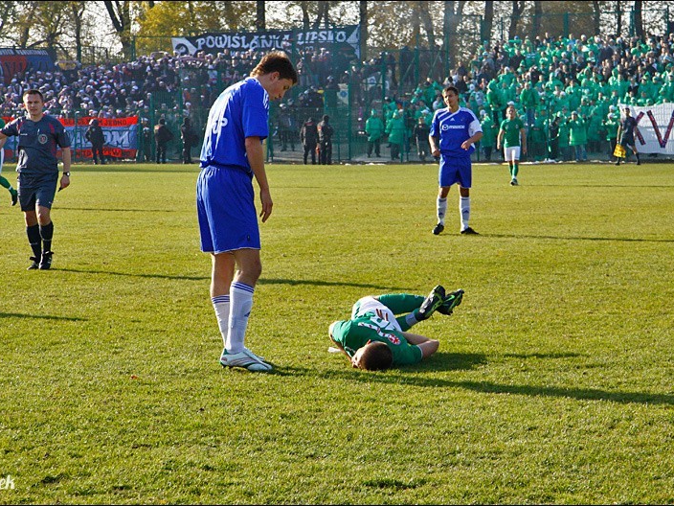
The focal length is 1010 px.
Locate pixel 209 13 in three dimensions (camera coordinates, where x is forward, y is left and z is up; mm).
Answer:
(60000, 7588, 14180)

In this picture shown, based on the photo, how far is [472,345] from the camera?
7286mm

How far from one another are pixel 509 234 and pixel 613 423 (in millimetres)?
9629

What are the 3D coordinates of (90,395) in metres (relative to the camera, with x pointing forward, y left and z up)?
(5.80, 1.42, -0.82)

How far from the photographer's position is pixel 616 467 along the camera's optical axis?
15.2 feet

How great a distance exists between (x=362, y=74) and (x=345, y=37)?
2.31 m

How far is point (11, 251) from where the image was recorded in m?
13.0

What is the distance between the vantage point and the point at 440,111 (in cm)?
1491

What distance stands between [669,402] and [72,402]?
3.36 m

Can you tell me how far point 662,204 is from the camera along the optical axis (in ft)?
64.8

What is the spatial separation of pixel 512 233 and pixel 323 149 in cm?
2650

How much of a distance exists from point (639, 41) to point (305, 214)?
29.0 m

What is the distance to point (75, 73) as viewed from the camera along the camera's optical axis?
50671 mm

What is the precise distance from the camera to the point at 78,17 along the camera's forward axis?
214 feet

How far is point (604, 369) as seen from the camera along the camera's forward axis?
649cm

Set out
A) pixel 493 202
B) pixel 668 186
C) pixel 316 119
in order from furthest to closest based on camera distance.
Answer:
pixel 316 119 → pixel 668 186 → pixel 493 202

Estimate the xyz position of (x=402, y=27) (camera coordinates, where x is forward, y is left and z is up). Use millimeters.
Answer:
(59848, -3876, 13329)

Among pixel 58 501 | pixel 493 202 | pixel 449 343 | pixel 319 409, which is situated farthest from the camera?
pixel 493 202

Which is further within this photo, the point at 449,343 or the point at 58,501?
the point at 449,343

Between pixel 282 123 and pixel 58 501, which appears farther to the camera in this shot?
pixel 282 123

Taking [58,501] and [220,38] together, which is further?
[220,38]

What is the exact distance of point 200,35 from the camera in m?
48.6

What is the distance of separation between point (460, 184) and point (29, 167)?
6315 millimetres
